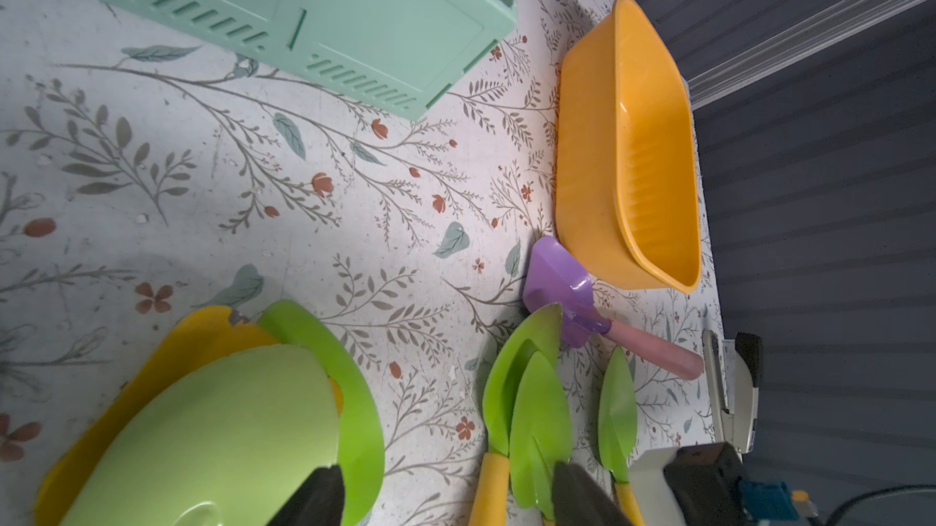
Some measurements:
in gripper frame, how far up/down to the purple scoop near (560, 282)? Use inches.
1.6 inches down

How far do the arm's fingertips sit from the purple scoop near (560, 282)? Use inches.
~8.7 inches

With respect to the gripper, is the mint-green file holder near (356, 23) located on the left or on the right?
Left

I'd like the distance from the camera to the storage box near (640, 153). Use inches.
~16.1 inches

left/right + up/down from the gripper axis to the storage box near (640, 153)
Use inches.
9.2 inches right and 1.3 inches up

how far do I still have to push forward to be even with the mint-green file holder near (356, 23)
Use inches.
~4.8 inches

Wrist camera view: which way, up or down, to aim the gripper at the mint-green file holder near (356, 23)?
Up

